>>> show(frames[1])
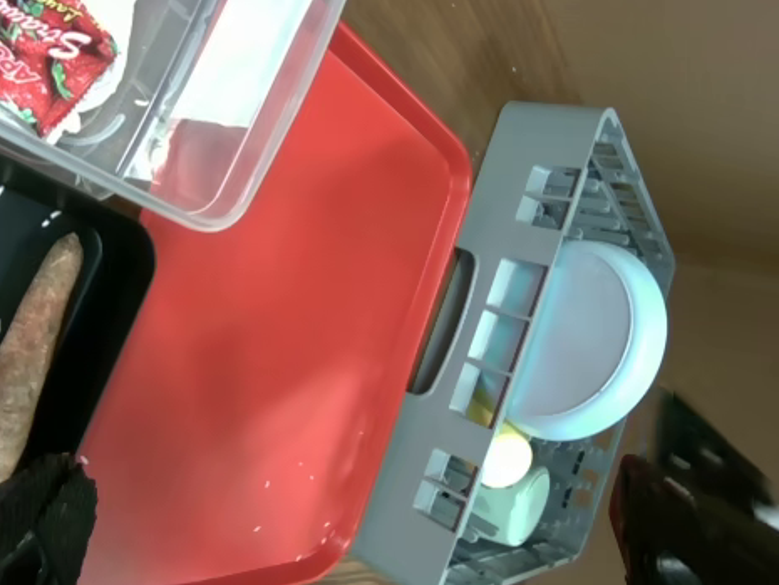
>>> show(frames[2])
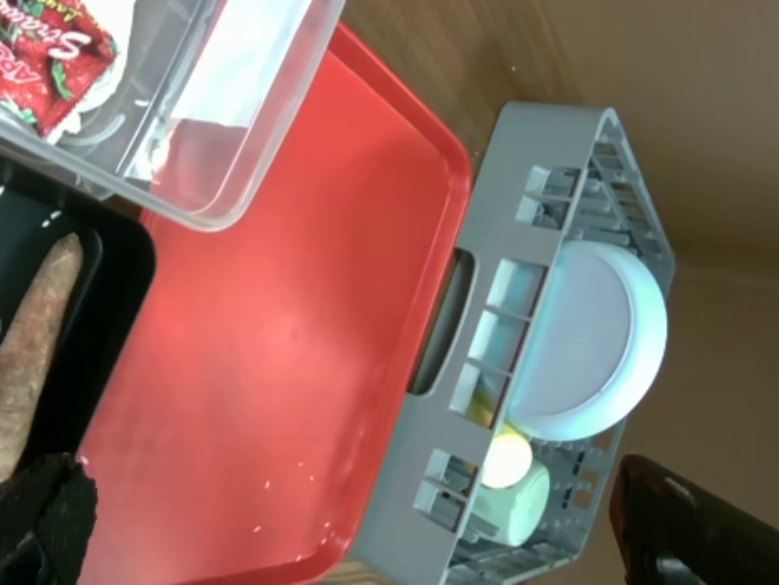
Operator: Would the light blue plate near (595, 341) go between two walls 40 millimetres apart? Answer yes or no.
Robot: no
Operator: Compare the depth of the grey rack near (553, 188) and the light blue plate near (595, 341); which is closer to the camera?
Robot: From the camera's viewpoint, the closer of the grey rack near (553, 188) and the light blue plate near (595, 341) is the light blue plate.
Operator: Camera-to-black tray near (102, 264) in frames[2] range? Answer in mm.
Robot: Along the camera's viewing axis, the black tray near (102, 264) in frames[2] is 281 millimetres out.
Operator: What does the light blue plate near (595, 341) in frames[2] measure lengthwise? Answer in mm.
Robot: Lengthwise, the light blue plate near (595, 341) in frames[2] comes in at around 162 millimetres.
